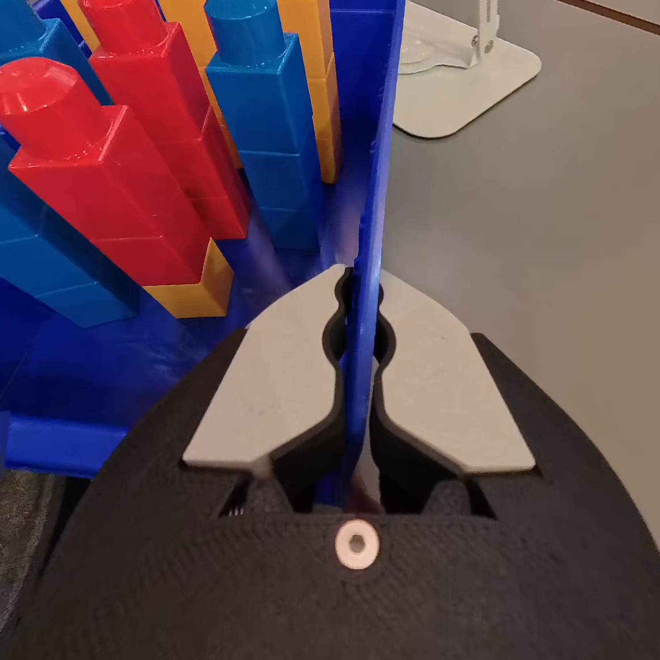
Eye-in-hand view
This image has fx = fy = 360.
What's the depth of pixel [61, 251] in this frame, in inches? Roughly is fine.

It's 7 inches away.

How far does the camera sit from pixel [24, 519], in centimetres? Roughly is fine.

32 centimetres or so.

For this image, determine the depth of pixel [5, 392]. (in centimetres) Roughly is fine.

Estimated at 21 centimetres.

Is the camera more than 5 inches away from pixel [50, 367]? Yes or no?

Yes.

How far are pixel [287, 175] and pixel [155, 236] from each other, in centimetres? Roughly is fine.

Looks like 7 centimetres.

